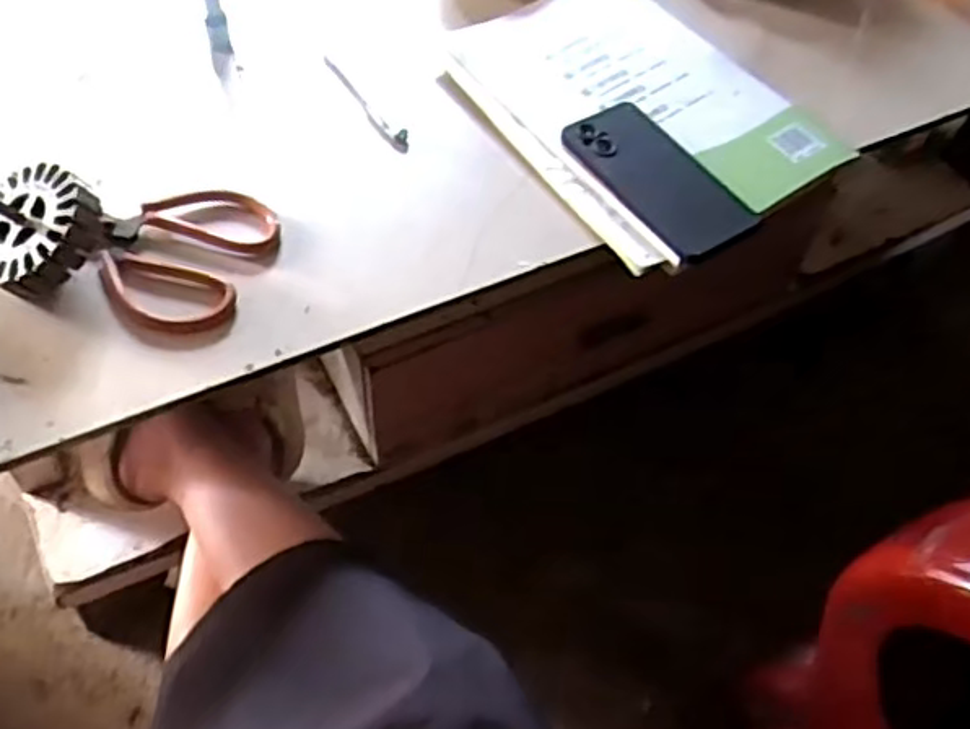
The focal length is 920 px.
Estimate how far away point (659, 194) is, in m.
0.694
